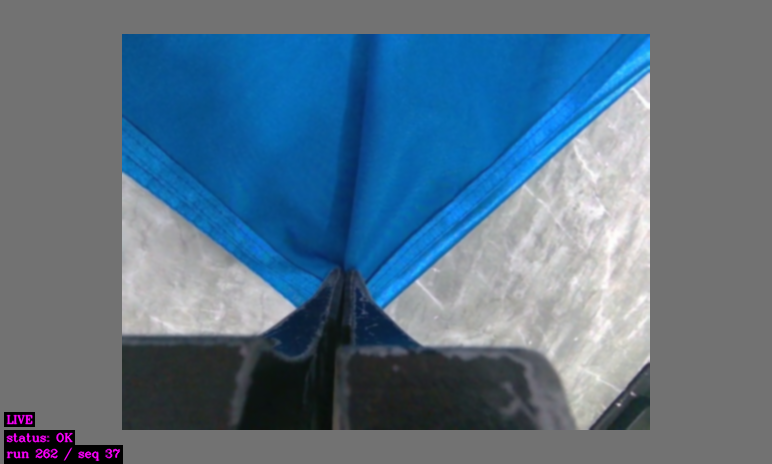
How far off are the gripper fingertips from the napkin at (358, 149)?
around 5.2 cm
